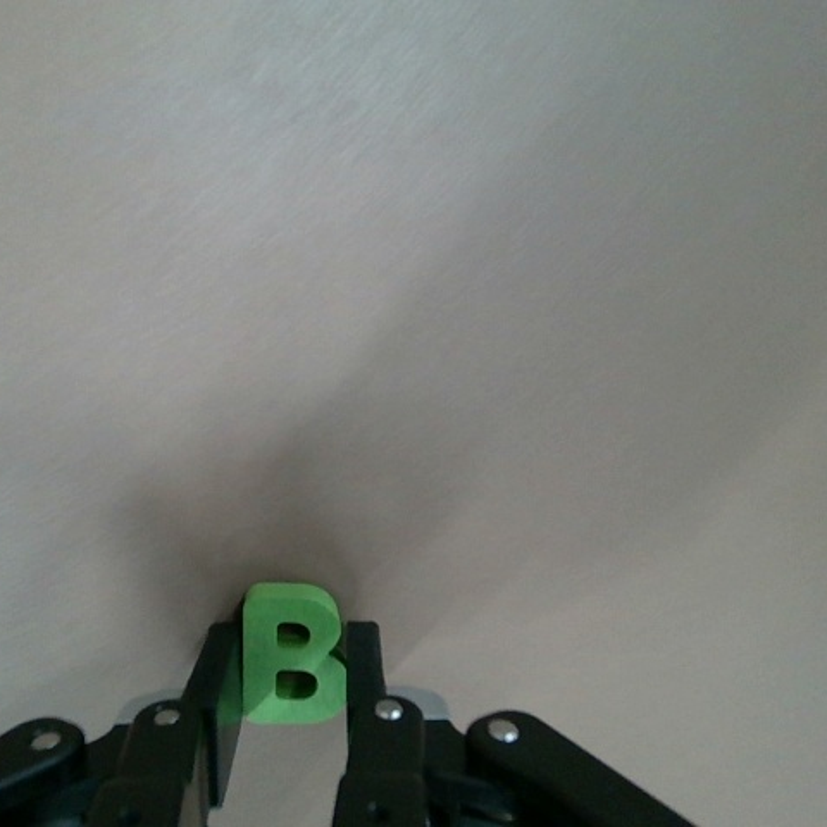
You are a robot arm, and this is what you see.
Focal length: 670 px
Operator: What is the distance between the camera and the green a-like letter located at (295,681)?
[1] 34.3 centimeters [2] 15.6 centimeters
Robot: 2
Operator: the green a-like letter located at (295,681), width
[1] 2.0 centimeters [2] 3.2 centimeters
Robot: 1
